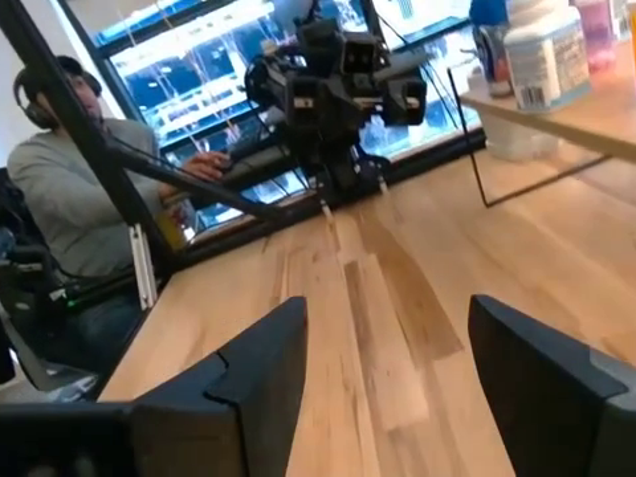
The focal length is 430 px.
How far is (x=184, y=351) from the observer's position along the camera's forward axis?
0.523 metres

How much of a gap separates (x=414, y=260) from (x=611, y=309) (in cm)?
21.7

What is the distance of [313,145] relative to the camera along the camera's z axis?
2.374ft

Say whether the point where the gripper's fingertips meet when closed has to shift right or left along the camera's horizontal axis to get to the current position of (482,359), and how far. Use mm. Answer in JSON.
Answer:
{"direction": "right", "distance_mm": 17}

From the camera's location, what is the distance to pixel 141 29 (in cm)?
281.5

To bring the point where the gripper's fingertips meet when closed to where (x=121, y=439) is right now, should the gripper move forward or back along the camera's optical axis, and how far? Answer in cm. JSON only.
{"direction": "back", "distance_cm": 7.1}

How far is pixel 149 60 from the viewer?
2.874m

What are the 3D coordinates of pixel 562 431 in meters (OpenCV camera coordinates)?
(0.039, 0.031, 0.064)

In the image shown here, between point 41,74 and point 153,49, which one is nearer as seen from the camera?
point 41,74

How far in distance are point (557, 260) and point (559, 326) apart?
0.304 feet

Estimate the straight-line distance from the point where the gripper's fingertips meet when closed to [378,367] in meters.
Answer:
0.274

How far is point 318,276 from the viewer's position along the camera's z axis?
21.93 inches

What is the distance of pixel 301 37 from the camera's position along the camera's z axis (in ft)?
1.874

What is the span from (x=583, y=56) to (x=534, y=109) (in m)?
0.049

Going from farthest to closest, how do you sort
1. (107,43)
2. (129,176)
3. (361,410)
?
(107,43) > (129,176) > (361,410)

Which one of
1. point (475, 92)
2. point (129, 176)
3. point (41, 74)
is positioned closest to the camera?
point (475, 92)

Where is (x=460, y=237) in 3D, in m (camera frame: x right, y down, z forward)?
(0.170, -0.001, 0.499)

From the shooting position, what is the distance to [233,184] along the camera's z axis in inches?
44.18

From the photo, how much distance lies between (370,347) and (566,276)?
18.8 cm

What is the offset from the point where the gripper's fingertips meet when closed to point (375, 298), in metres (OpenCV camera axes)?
(0.043, 0.046, 0.350)

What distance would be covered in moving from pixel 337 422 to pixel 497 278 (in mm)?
203

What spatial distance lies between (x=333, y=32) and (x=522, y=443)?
565 millimetres

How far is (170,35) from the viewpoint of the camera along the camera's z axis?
2826 millimetres

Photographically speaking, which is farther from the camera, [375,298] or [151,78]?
[151,78]

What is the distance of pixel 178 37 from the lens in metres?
2.836

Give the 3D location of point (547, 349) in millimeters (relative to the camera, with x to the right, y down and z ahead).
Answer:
(40, 19, 71)

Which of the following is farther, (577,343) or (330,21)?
(330,21)
